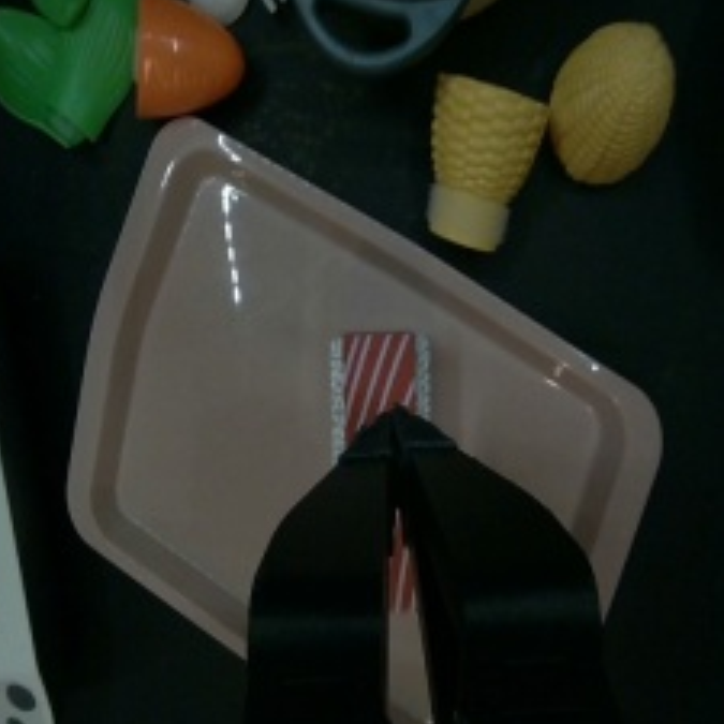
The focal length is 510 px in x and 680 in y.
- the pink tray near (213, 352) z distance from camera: 20 cm.
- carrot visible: Yes.
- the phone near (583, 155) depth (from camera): Not in frame.
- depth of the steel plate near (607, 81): Not in the image.
